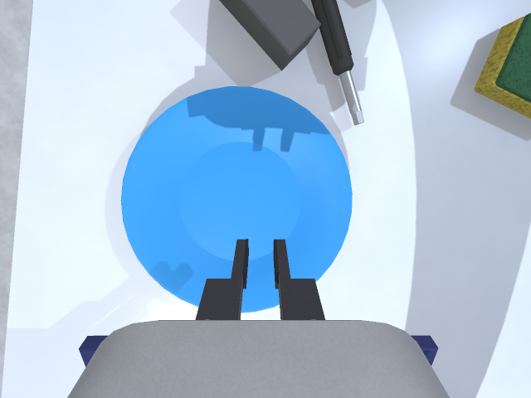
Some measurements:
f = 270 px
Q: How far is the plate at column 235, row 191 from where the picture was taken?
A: About 8.9 inches.
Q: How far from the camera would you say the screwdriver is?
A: About 8.2 inches.
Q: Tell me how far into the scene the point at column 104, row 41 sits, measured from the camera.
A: About 8.0 inches.
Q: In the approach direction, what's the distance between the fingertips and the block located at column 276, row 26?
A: About 3.1 inches.
